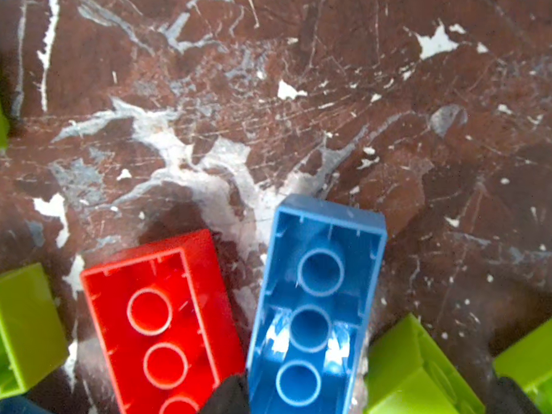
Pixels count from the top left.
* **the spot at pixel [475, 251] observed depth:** 0.131 metres
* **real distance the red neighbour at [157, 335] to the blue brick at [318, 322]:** 0.052 metres
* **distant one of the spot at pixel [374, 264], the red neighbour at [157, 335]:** the red neighbour at [157, 335]
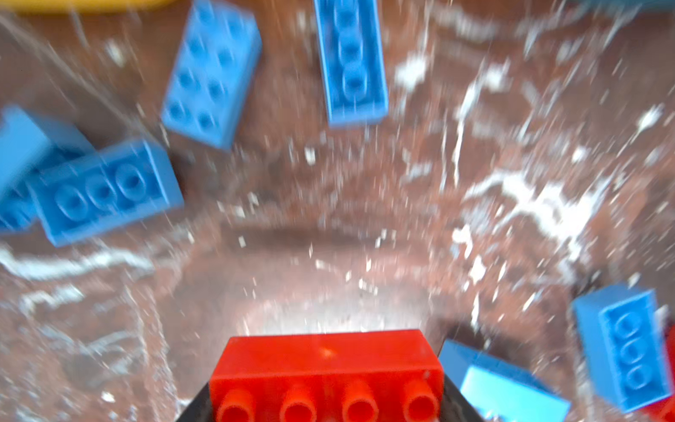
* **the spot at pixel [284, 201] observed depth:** 0.177 metres
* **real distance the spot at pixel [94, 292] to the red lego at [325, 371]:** 0.174 metres
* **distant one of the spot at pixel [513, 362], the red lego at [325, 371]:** the spot at pixel [513, 362]
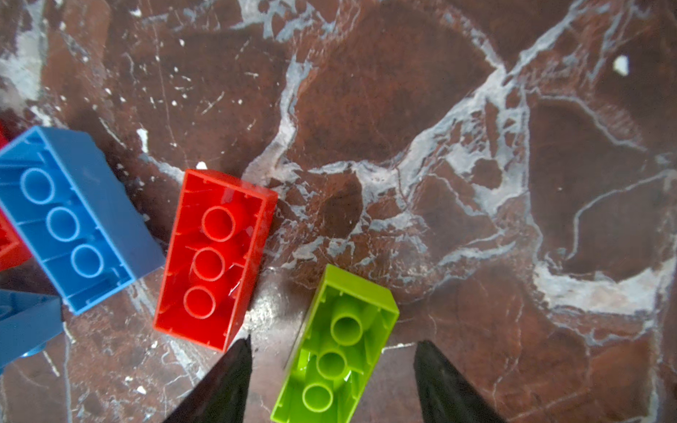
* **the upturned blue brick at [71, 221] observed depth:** 0.097 metres
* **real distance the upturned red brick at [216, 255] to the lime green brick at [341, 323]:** 0.059 metres
